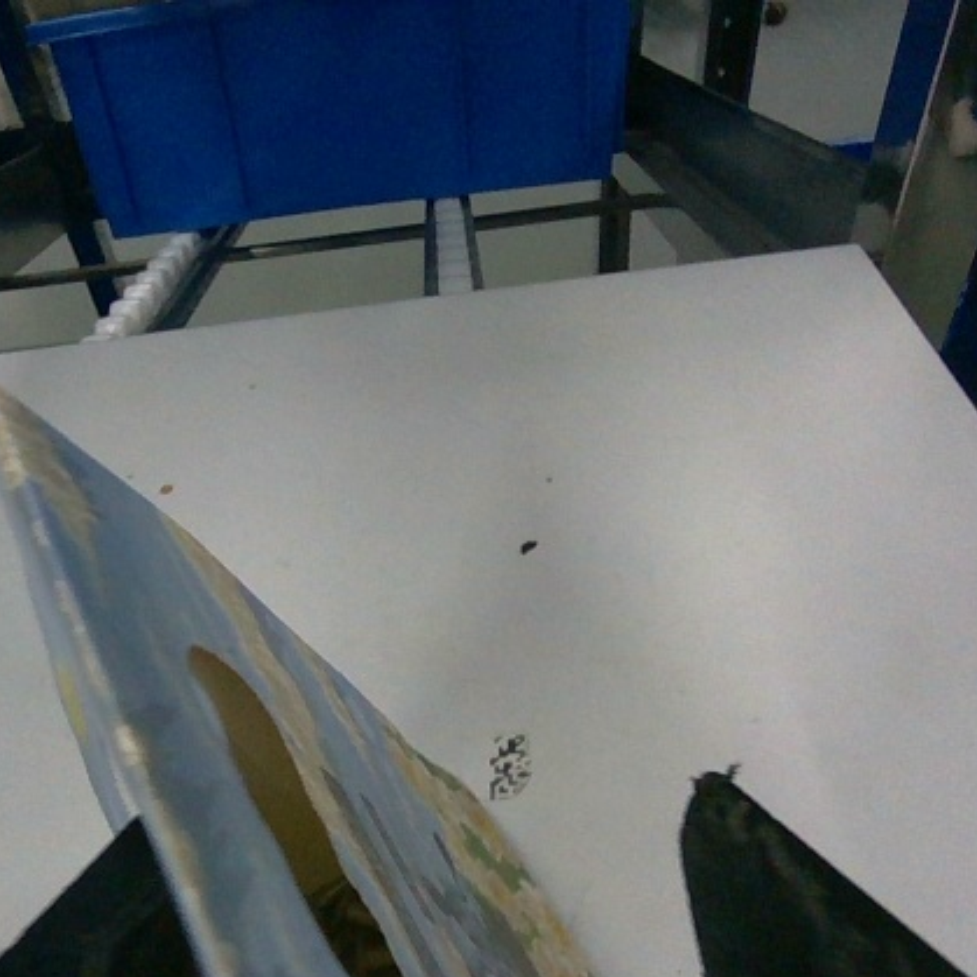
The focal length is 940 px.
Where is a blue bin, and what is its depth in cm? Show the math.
Location: (222, 110)
Edge pixels: (78, 127), (624, 59)
Apparent span = sqrt((624 - 78)**2 + (127 - 59)**2) = 550 px
Physical span ~ 45.1 cm
Distance = focal length * physical span / apparent span = 940 * 45.1 / 550 = 77.1 cm
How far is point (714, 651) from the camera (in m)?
0.259
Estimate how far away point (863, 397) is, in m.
0.327
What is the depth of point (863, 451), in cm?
30.8
